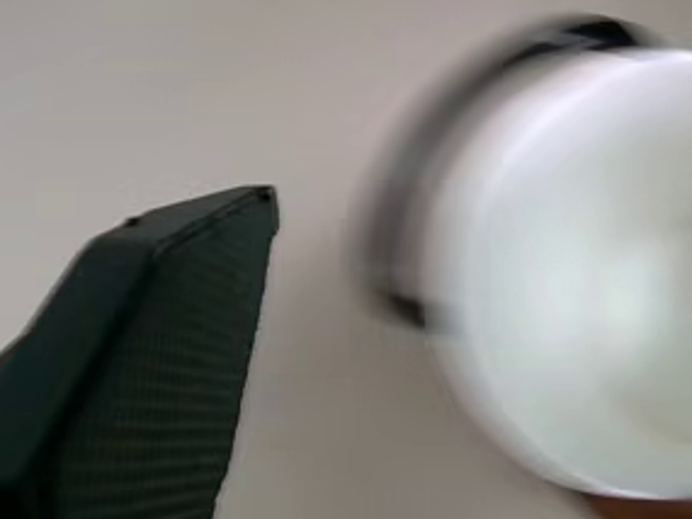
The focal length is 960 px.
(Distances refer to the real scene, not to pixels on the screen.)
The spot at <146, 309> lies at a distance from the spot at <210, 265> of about 0.013 meters.
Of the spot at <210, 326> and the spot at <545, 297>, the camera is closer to the spot at <210, 326>.
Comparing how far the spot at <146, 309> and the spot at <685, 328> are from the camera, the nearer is the spot at <146, 309>.
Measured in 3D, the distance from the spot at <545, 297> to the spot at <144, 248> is 0.117 meters.
